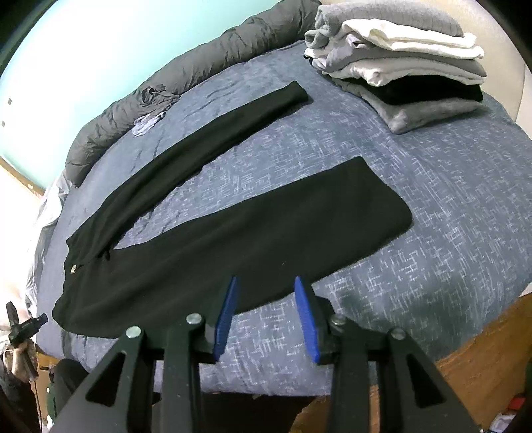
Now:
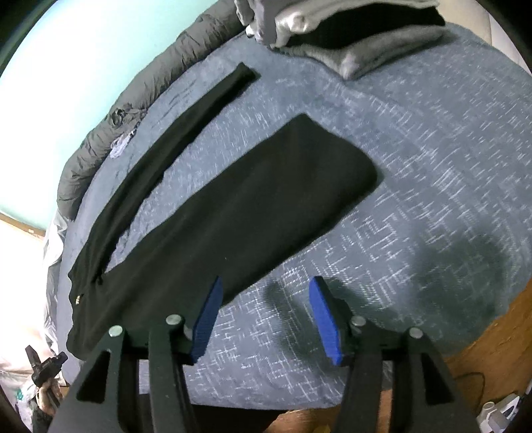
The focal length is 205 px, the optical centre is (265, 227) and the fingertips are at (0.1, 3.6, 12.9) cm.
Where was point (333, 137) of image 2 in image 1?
[383, 185]
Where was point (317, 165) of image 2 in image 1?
[370, 204]
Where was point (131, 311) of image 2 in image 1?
[147, 298]
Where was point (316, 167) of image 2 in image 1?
[369, 206]
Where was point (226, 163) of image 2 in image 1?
[280, 177]
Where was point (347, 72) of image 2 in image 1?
[396, 127]
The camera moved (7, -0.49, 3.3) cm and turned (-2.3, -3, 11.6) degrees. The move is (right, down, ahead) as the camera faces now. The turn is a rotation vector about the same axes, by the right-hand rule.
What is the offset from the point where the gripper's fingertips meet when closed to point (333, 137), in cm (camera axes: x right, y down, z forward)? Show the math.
Same point in image 1: (383, 185)
Lens distortion: too large to triangulate
Estimated depth: about 14.9 cm
Right of the camera: about 5.6 cm
Down from the camera: about -7.4 cm
Offset = (right, down, depth) - fingertips = (5.6, -7.4, 14.9) - (0.1, 3.6, 12.9) = (5.5, -11.0, 2.0) cm
Would the fingertips close on that exact spot? no
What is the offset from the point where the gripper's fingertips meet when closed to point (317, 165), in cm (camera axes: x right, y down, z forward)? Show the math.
Same point in image 1: (370, 204)
Lens distortion: too large to triangulate
Estimated depth: about 15.0 cm
Right of the camera: about 4.0 cm
Down from the camera: about -4.8 cm
Offset = (right, down, depth) - fingertips = (4.0, -4.8, 15.0) - (0.1, 3.6, 12.9) = (3.9, -8.4, 2.1) cm
Would the fingertips close on that exact spot? no
